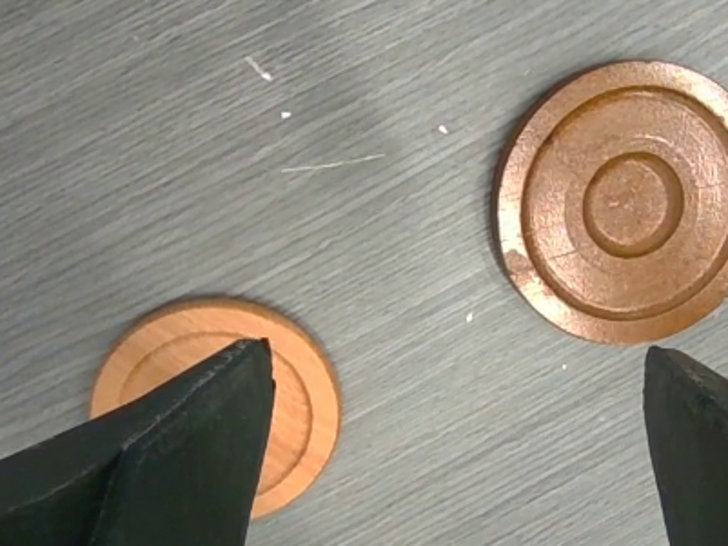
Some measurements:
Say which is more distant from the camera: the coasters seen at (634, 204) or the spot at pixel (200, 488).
the coasters seen at (634, 204)
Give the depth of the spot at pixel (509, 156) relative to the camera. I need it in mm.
278 millimeters
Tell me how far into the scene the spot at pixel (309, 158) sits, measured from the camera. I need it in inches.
11.2 inches
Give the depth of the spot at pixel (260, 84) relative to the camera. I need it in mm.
277 millimeters
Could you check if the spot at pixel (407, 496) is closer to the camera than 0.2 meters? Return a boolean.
false
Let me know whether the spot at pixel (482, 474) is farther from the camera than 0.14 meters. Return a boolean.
true
